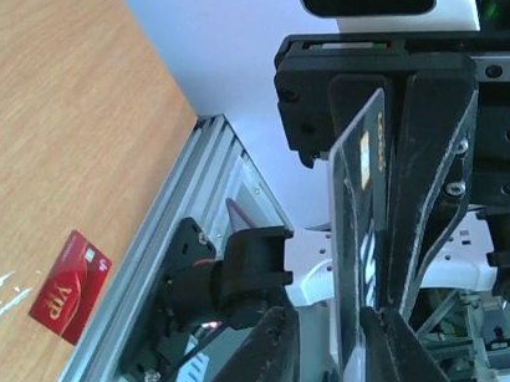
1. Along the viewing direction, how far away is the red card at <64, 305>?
roughly 0.402 m
